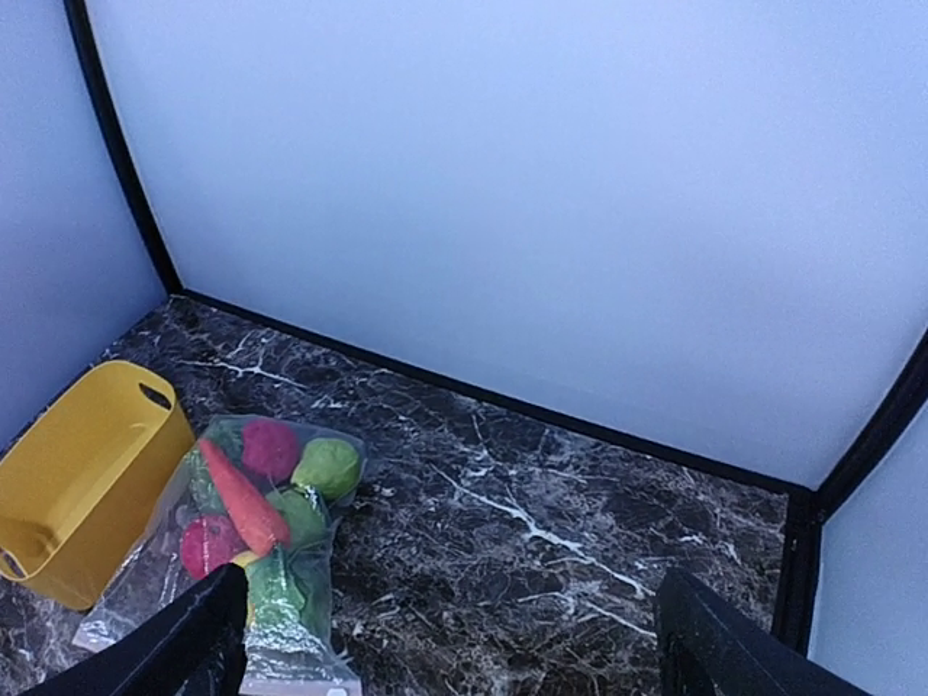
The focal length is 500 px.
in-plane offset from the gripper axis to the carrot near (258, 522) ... 174mm left, 229mm down.
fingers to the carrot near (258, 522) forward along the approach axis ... 238mm.
